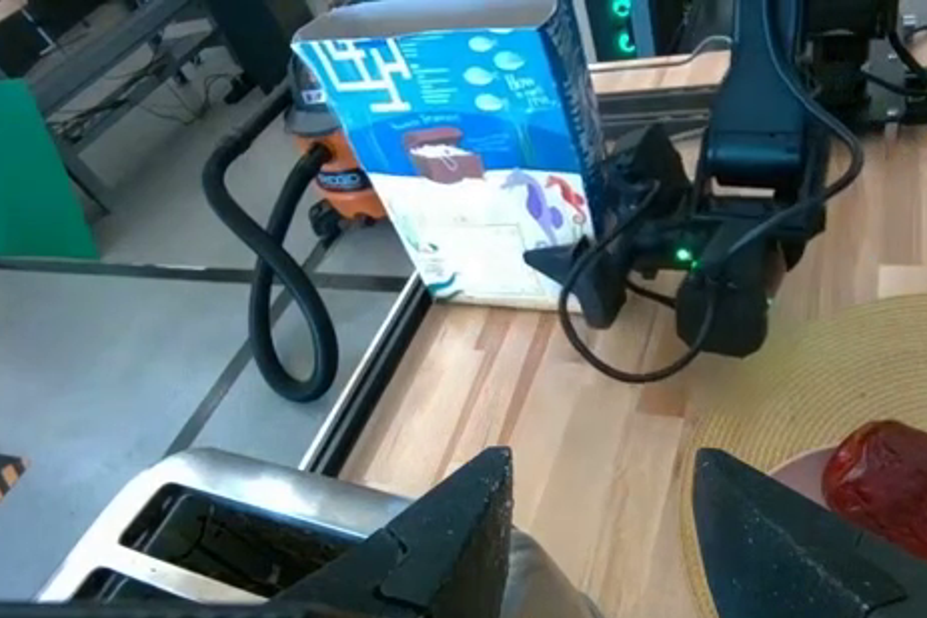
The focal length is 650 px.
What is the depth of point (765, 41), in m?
0.400
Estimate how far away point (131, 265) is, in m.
2.834
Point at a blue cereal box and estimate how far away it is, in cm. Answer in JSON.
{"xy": [453, 77], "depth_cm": 45.6}
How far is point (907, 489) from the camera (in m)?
0.349
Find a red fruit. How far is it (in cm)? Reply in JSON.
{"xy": [897, 487], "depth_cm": 35.1}
